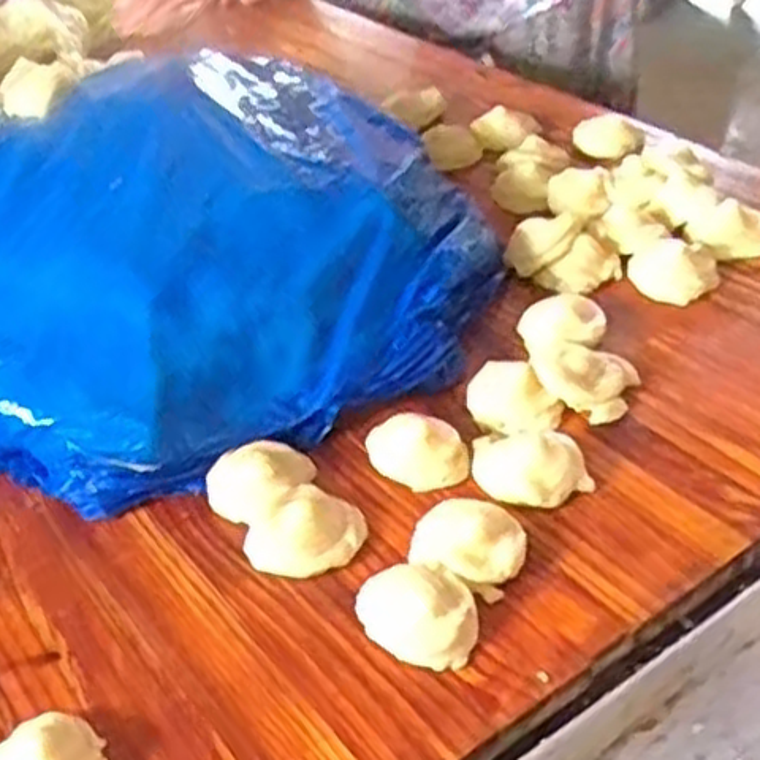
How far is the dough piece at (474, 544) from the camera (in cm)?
77.0
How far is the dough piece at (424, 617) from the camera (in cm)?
72.7
